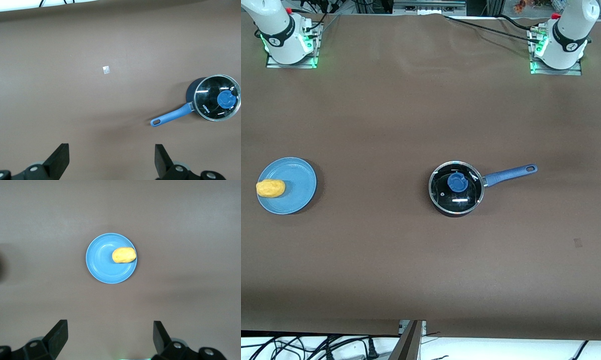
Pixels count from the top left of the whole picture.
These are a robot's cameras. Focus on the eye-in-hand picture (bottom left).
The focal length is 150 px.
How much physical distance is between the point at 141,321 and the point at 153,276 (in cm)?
20.7

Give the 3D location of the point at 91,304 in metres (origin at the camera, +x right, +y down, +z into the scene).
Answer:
(-0.130, 0.146, 0.628)

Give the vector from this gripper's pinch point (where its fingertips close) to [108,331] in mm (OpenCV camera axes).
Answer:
(-48, 215, 486)

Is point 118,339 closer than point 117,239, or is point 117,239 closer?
point 117,239

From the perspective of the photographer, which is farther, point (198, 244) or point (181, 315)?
point (181, 315)

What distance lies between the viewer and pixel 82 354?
0.672 meters

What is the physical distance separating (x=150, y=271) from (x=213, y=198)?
14.36 inches

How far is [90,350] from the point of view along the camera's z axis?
2.191ft

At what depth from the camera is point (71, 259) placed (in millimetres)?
595

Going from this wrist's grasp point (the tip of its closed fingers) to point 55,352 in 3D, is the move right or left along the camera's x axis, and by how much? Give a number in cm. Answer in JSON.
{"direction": "left", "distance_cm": 4.5}

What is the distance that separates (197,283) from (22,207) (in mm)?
767

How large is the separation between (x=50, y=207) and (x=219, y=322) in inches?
33.77

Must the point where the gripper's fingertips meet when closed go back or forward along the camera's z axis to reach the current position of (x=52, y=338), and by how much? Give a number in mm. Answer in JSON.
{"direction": "back", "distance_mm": 48}

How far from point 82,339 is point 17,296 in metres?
0.341

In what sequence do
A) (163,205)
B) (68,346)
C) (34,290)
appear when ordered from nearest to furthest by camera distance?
(163,205) → (34,290) → (68,346)

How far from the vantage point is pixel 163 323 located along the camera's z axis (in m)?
0.639

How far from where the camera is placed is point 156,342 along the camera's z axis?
134 millimetres

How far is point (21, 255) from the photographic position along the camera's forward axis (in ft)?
1.952

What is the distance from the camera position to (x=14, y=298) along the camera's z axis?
0.628 metres

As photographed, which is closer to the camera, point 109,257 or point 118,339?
point 109,257

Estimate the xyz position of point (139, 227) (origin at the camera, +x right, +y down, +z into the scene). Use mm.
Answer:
(69, -170, 570)

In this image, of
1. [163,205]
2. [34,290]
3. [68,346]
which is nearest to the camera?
[163,205]

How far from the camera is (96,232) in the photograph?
57.5cm

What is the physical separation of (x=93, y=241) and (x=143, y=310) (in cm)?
35.7

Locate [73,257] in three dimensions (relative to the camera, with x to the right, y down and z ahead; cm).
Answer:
(-19.7, -5.4, 59.4)

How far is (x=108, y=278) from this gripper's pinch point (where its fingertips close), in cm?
43.4

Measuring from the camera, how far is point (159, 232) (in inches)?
22.53
